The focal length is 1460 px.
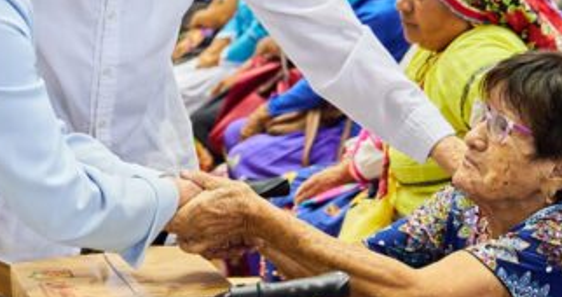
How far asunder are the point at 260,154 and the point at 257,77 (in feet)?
2.59

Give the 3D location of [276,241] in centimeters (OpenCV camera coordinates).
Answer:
(-1, 13, 207)

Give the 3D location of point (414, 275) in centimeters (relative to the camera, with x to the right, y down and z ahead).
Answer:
(18, 17, 204)

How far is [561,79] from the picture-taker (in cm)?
211

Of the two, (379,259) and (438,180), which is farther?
(438,180)

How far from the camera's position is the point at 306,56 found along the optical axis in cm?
260

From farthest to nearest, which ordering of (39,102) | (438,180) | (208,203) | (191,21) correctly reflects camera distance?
(191,21), (438,180), (208,203), (39,102)

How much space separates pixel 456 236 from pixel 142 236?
0.81 meters

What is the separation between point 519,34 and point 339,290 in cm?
171

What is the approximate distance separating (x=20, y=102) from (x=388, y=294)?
672 mm

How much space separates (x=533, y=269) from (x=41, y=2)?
85 cm

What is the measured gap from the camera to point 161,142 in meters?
2.45

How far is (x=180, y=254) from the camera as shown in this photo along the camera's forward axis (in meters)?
2.06

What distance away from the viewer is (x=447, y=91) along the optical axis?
3223mm

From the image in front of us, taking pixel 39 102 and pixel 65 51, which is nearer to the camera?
pixel 39 102

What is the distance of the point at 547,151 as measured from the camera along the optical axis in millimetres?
2114

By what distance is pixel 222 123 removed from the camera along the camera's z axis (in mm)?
5421

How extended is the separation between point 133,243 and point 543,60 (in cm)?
71

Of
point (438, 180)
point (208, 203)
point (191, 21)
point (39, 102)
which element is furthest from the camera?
point (191, 21)

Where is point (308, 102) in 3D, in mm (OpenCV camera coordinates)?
(85, -147, 4662)

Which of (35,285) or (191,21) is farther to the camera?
(191,21)

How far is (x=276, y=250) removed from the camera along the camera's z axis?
209cm

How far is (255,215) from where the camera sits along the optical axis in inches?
80.4
